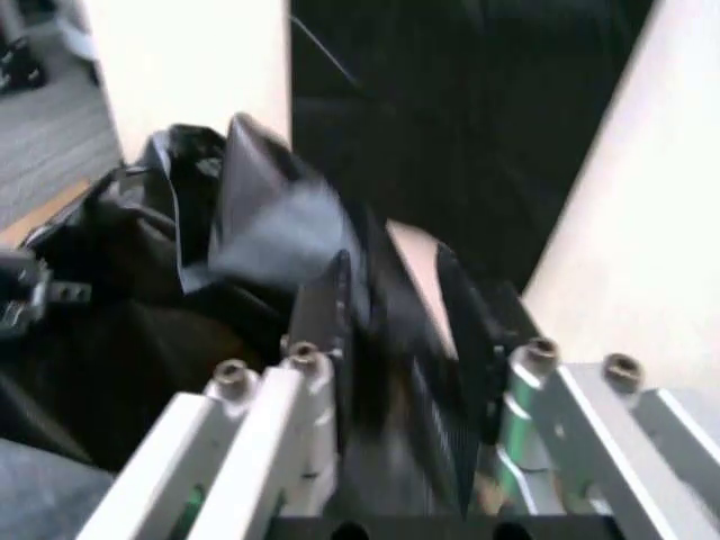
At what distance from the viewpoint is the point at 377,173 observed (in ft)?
1.417

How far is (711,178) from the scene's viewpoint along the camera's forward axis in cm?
31.5

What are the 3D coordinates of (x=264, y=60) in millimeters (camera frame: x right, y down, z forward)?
(-107, -190, 442)

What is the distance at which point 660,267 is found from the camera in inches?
14.64

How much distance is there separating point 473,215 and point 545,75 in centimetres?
12.5

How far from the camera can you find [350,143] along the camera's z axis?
1.362 ft

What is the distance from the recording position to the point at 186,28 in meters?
0.465

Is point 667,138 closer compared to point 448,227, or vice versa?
point 667,138

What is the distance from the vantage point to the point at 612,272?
1.305 ft

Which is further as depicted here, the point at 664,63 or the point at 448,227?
the point at 448,227

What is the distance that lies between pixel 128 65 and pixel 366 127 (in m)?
0.397

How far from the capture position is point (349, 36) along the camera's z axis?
1.139 ft

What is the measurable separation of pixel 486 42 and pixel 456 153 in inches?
3.34

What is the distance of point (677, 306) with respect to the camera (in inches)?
15.20

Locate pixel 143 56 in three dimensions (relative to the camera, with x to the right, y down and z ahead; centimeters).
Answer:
(-30.2, -22.9, 52.3)

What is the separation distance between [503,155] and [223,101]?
14.64 inches

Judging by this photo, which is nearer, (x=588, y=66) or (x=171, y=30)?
(x=588, y=66)

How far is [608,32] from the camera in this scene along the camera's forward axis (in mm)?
274

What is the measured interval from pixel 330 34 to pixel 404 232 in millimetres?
202

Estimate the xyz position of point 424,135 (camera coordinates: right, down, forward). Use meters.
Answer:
(0.073, -0.103, 0.376)

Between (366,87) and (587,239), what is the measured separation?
10.49 inches
